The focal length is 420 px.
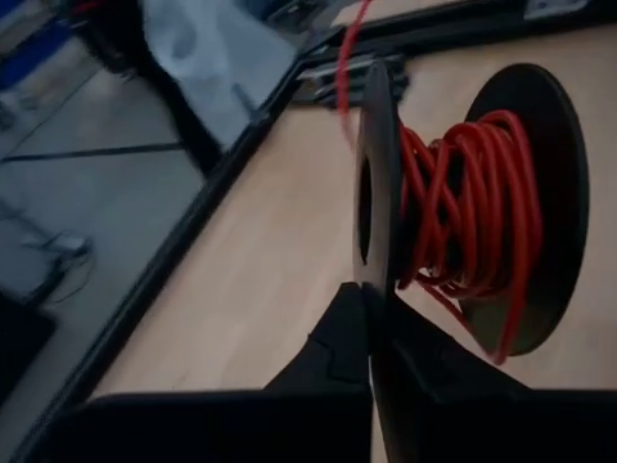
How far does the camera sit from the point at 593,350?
21.1 cm

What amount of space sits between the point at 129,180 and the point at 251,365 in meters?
2.534

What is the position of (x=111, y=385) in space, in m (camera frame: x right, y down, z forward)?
(-0.170, 0.133, 0.368)

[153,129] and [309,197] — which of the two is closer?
[309,197]

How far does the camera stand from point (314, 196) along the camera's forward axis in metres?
0.401

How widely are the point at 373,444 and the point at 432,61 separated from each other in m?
0.390

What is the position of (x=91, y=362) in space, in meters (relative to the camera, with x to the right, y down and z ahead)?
(-0.190, 0.115, 0.374)

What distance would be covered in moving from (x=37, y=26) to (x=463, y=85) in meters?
5.981

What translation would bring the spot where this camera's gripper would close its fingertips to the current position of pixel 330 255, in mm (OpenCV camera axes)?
(2, 0, 235)

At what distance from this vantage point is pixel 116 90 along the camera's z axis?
3.901m

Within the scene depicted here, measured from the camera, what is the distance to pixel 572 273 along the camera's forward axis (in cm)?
7.9

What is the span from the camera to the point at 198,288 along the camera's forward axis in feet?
1.295

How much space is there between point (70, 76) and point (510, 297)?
5.761 metres

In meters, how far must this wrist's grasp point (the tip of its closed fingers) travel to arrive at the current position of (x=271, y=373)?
0.211

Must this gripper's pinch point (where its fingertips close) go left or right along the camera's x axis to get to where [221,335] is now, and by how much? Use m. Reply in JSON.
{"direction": "left", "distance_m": 0.087}

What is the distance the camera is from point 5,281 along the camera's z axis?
8.152 ft

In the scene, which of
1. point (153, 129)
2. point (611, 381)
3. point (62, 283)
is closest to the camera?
point (611, 381)

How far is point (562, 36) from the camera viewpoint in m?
0.378

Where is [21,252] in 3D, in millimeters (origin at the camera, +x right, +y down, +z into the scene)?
(-1765, 132, 2652)

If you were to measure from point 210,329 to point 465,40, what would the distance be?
0.387 m

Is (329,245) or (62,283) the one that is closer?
(329,245)

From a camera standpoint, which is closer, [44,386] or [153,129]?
[44,386]

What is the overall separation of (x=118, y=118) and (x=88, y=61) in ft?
6.887

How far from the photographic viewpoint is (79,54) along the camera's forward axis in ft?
16.873

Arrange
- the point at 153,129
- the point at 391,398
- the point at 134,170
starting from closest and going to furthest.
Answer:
the point at 391,398 → the point at 134,170 → the point at 153,129

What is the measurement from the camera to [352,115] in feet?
1.499

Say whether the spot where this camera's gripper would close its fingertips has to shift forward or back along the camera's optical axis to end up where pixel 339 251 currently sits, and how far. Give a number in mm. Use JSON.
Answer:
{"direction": "forward", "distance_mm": 233}
